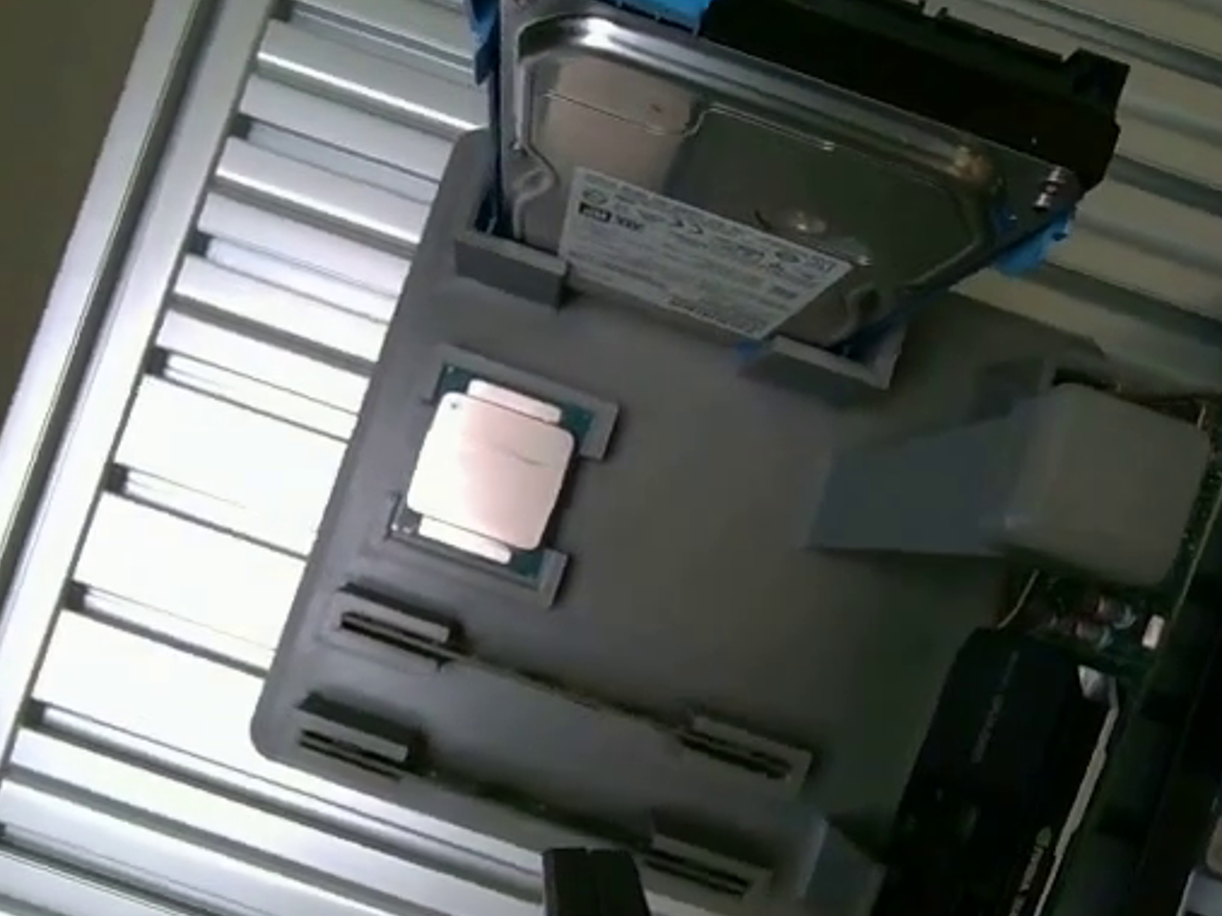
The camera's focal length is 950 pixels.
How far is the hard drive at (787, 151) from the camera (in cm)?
17.1
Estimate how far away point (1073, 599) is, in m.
0.24
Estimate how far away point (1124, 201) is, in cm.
30.4
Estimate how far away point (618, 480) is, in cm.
29.3
